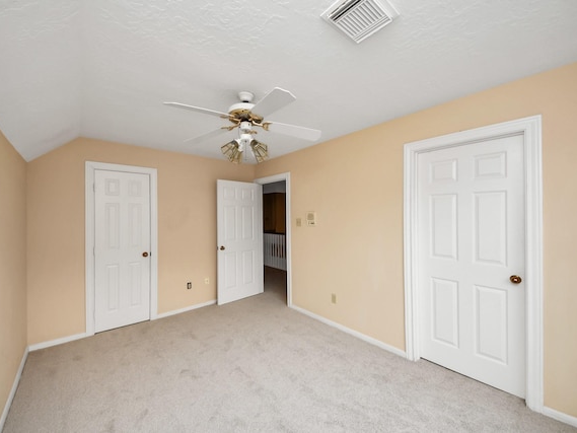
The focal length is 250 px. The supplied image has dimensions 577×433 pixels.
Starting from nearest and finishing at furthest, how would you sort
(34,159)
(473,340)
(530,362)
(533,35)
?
(533,35) < (530,362) < (473,340) < (34,159)

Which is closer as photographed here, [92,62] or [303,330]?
[92,62]

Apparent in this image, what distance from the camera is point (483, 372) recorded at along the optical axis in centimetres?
210

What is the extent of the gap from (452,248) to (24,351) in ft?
13.8

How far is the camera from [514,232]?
1.95 metres

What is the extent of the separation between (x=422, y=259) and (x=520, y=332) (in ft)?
2.72

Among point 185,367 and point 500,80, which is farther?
point 185,367

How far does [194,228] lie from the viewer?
3.76 m

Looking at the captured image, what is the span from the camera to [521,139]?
6.24 feet

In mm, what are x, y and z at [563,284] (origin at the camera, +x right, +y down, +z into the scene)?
(1825, 453, 1717)

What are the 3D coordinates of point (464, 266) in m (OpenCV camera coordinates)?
(1.51, 0.43, 2.19)

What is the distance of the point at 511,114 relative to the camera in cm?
189

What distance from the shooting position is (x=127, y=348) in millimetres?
2583

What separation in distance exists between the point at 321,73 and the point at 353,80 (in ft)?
0.86

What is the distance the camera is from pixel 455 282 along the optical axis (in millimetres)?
2251

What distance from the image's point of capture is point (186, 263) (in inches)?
144

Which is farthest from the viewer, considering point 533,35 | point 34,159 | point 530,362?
point 34,159

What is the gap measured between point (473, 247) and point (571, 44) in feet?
4.67

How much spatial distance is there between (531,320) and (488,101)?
5.41ft

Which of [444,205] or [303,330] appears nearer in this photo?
[444,205]

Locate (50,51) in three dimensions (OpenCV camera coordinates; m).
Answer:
(-1.22, -0.84, 1.22)

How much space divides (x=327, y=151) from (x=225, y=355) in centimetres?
260

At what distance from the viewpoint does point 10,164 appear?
6.54 ft
